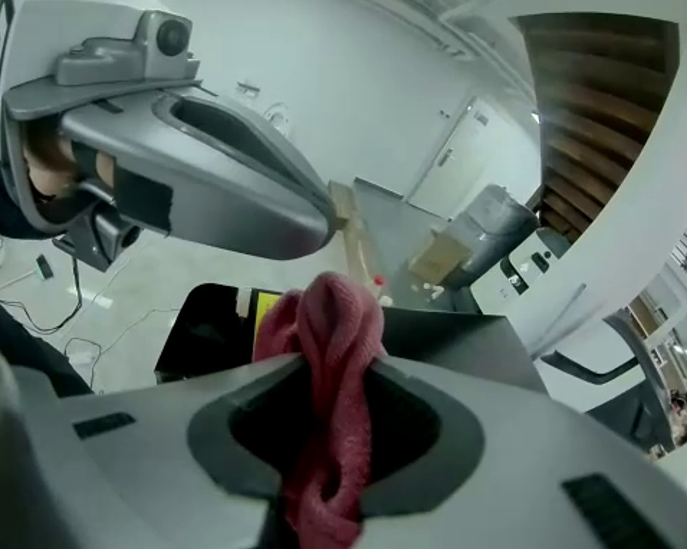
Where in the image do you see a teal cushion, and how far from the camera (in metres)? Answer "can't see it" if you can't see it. can't see it
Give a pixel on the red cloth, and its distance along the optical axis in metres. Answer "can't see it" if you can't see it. (331,315), 0.10 meters
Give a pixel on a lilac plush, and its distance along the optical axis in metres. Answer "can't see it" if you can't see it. can't see it
